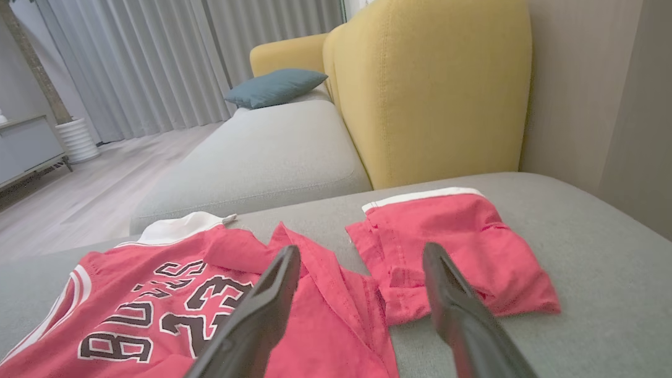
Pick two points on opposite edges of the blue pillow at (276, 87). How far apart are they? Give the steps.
True size ≈ 54.3 cm
Edges: (231, 102), (321, 73)
Size in pixels = √((321 − 231)² + (102 − 73)²) = 95 px
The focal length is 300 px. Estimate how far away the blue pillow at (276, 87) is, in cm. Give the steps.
Depth = focal length × true size ÷ size in pixels = 300 × 54.3 ÷ 95 = 171.5 cm
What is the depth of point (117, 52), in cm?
308.8
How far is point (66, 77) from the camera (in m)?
3.037
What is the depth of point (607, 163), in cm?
46.6
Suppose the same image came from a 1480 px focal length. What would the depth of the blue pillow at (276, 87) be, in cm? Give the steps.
Depth = focal length × true size ÷ size in pixels = 1480 × 54.3 ÷ 95 = 845.9 cm
